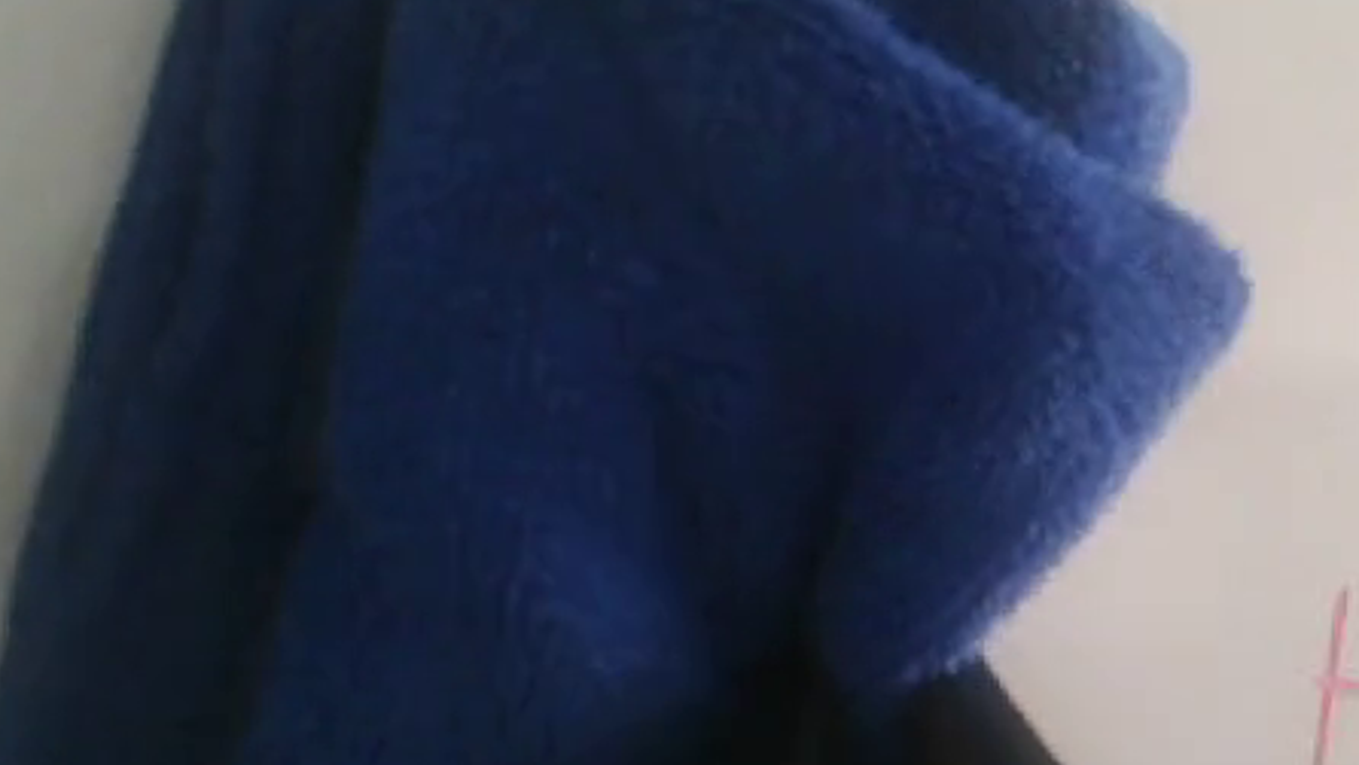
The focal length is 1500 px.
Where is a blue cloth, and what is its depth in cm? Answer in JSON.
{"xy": [650, 281], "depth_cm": 10.5}
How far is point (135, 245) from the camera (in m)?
0.113
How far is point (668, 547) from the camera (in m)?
0.106
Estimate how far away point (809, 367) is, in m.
0.106
